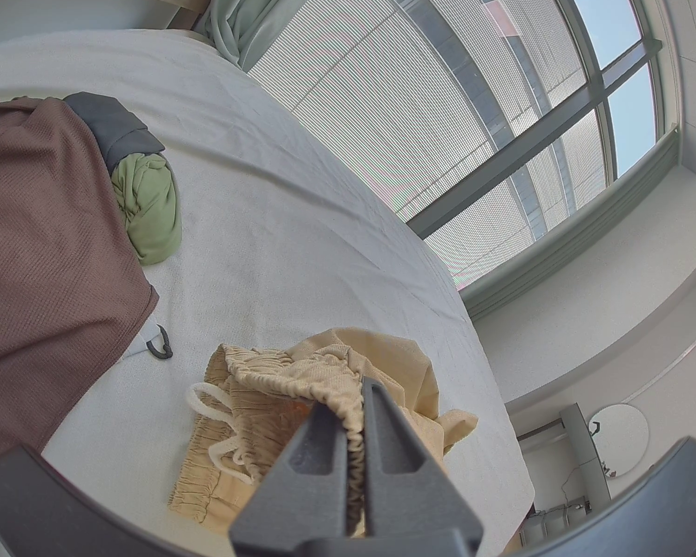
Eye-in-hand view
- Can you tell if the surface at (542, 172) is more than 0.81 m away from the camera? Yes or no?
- yes
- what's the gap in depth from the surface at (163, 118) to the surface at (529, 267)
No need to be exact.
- 1.29 m
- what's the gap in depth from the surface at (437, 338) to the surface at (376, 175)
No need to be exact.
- 0.58 m
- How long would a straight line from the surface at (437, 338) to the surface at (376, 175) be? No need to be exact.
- 0.97 m
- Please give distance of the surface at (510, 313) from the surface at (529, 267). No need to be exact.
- 0.44 m
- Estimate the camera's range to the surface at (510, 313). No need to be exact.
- 1.81 m
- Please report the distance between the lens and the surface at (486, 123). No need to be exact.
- 1.07 m
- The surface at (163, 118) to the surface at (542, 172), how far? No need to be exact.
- 1.88 m
